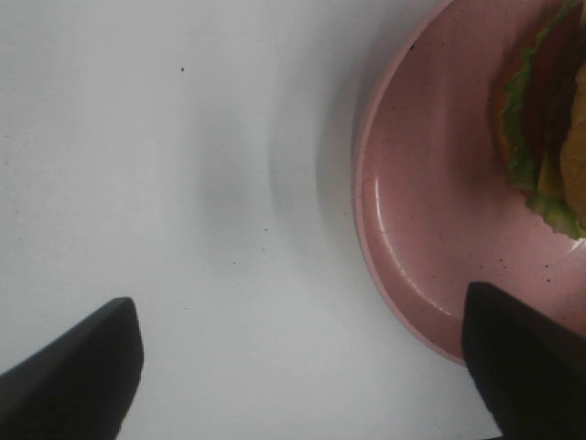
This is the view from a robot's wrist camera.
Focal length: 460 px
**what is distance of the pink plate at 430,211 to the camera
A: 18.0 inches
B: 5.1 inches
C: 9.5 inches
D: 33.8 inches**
C: 9.5 inches

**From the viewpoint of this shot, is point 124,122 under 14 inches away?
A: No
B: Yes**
B: Yes

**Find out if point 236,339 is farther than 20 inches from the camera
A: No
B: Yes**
A: No

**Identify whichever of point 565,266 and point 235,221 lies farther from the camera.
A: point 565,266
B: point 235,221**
A: point 565,266

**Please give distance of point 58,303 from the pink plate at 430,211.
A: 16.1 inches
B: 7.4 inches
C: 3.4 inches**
B: 7.4 inches

